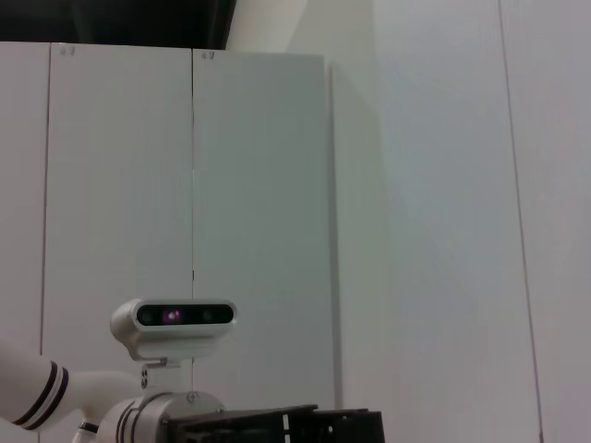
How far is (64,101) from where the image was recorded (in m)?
1.288

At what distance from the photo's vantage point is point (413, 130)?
3.070 feet

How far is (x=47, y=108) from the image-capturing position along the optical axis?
1.283m

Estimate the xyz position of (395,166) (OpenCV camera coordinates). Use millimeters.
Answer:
(169, -102, 1005)

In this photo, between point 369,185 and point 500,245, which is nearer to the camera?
point 500,245

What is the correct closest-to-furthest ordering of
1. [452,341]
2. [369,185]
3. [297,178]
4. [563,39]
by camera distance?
[563,39]
[452,341]
[369,185]
[297,178]

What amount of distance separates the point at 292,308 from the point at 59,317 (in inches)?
21.11

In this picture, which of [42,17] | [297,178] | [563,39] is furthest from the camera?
[42,17]

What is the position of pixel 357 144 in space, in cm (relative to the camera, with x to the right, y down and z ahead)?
(11.9, -16.8, 118.8)

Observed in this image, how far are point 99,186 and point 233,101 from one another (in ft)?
1.223

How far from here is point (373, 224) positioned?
1.116 metres

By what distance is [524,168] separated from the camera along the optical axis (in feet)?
2.183

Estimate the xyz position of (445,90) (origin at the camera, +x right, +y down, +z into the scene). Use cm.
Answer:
(21.3, -19.6, 83.1)

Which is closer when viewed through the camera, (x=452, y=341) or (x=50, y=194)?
(x=452, y=341)

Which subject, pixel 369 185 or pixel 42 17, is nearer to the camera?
pixel 369 185

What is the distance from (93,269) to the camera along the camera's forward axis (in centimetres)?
130.0

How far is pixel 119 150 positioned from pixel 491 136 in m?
0.888

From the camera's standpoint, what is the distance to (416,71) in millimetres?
918

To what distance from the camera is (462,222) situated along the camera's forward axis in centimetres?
79.7

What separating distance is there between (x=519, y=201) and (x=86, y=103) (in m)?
1.010

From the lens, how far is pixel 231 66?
1.354 meters

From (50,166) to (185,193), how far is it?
30.4 centimetres

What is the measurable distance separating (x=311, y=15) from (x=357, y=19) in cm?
34.4
